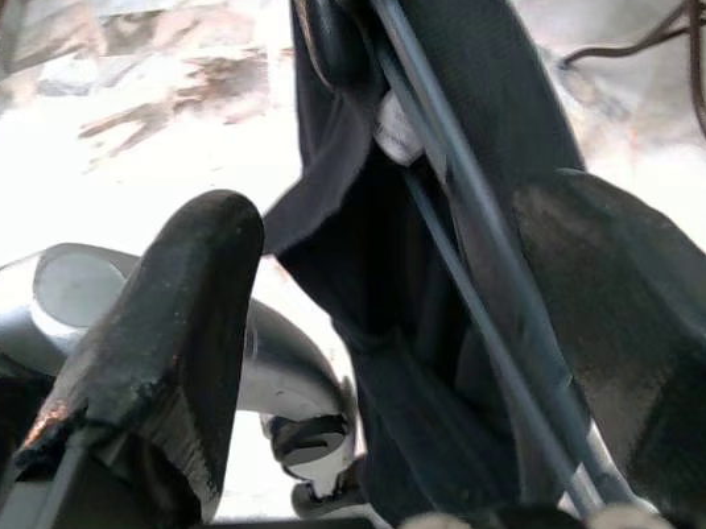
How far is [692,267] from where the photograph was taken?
0.07 m

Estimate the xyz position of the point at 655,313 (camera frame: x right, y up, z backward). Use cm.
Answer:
(3.6, -0.6, -6.4)

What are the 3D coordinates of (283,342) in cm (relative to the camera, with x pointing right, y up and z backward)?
(-5.6, -6.3, -43.0)

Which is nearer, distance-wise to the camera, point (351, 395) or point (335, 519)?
point (335, 519)

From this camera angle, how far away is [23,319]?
0.954ft

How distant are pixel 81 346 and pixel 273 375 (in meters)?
0.36

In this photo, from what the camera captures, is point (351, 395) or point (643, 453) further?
point (351, 395)

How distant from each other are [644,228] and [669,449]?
0.03 meters

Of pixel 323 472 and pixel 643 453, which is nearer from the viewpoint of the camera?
pixel 643 453

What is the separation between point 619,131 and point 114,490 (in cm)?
131.7

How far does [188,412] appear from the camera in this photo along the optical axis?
65 millimetres

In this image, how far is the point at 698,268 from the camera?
66mm

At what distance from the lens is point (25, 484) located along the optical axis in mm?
62

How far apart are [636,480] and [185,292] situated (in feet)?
0.20

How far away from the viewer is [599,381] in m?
0.08

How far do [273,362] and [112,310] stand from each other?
359mm

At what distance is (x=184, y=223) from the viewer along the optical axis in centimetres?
7.8

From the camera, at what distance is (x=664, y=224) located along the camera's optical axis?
0.07 meters

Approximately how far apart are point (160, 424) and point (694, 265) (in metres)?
0.07

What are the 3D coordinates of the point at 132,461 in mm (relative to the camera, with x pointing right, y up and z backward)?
(-27, -24, -65)

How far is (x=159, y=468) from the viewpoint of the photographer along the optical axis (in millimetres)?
67
